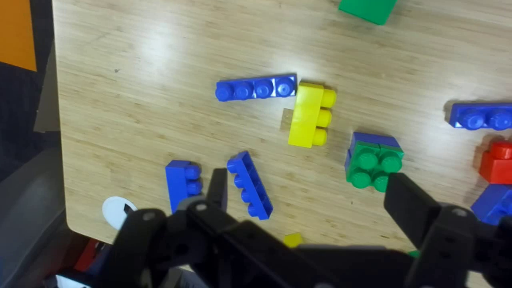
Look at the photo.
The width of the yellow brick at (315, 97) is 5.7 cm.
Of the blue block at (241, 165) and the yellow brick at (315, 97), the more distant from the viewpoint is the blue block.
The maximum extent of the blue block at (241, 165) is roughly 13.3 cm.
Measured along its longest side, the yellow brick at (315, 97) is about 10.0 cm.
The real width of the blue block at (241, 165) is roughly 4.1 cm.
